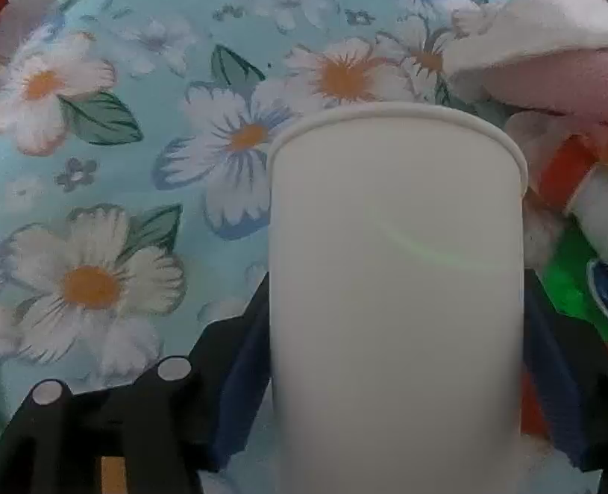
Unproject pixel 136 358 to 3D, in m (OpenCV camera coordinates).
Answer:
(-0.054, 0.037, 0.137)

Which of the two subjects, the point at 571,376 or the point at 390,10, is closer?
the point at 571,376

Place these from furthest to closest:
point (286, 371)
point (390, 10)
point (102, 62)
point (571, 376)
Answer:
point (390, 10)
point (102, 62)
point (286, 371)
point (571, 376)

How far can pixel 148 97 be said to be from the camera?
0.181m

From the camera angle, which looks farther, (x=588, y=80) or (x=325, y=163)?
(x=588, y=80)

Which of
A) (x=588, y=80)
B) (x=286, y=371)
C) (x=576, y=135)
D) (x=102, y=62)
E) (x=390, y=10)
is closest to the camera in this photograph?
(x=286, y=371)

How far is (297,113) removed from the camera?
19.1 cm

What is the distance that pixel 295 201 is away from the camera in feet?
0.315

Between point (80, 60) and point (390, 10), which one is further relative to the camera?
point (390, 10)

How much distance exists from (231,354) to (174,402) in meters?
0.017

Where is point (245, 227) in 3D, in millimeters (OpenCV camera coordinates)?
(-21, -7, 166)

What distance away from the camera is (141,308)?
0.145 metres

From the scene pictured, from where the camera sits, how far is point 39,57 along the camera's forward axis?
0.184 m

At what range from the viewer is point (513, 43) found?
163mm

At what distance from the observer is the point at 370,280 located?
84mm

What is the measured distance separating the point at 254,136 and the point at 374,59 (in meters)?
0.081

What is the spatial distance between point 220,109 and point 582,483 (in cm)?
20.9

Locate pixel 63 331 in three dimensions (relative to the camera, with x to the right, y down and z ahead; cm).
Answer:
(-8.0, 3.1, 13.6)

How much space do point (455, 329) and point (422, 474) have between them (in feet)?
0.094

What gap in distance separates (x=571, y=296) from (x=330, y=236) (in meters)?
0.129

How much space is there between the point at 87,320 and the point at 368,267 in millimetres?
103

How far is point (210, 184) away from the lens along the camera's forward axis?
17.0 centimetres

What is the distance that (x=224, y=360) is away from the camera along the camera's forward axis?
0.282 feet
